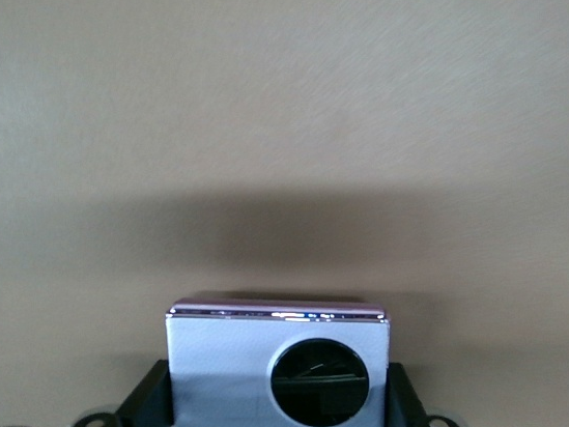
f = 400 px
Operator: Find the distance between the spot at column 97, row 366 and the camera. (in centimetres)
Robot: 16.5 cm
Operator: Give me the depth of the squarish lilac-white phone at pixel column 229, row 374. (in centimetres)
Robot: 12.8 cm
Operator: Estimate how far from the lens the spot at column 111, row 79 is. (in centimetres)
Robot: 14.5 cm
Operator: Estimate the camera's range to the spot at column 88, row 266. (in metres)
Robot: 0.158 m
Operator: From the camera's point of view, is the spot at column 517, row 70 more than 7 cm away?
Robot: Yes
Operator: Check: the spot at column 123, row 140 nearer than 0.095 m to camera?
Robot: No
